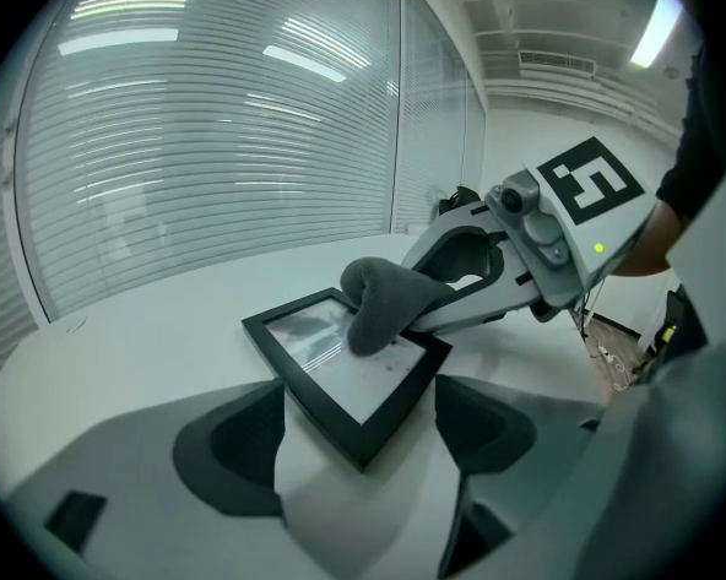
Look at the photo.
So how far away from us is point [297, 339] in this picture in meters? Roughly 0.147 m
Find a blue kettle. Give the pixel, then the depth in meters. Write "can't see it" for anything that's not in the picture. can't see it
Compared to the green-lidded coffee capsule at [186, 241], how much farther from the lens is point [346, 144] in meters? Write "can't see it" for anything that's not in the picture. can't see it
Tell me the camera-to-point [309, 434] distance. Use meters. Roughly 0.092 m
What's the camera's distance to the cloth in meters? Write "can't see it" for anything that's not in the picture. Roughly 0.118 m
